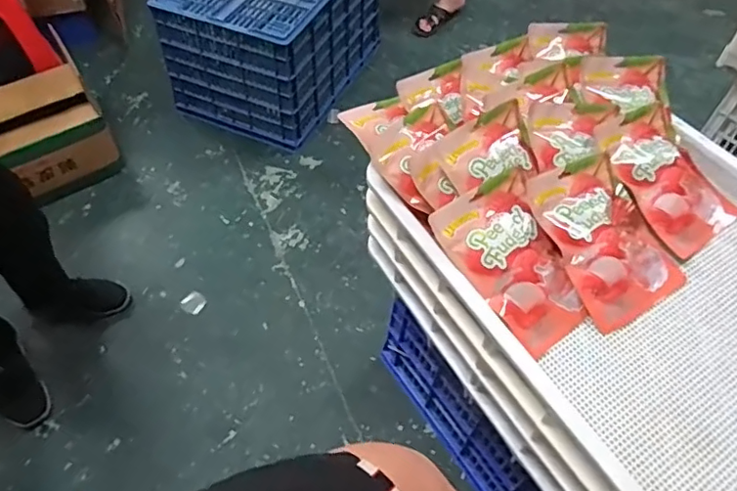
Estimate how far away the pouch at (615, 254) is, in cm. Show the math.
Endpoints: (554, 169), (638, 318)
Real span: about 22.9 cm
Span in the image = sqrt((638 - 554)^2 + (318 - 169)^2) = 171 px
Focal length: about 540 px
Depth = focal length * real span / span in the image = 540 * 22.9 / 171 = 72.3 cm
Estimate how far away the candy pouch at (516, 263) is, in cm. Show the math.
Endpoints: (468, 193), (556, 343)
Real span: about 22.7 cm
Span in the image = sqrt((556 - 468)^2 + (343 - 193)^2) = 174 px
Depth = focal length * real span / span in the image = 540 * 22.7 / 174 = 70.4 cm
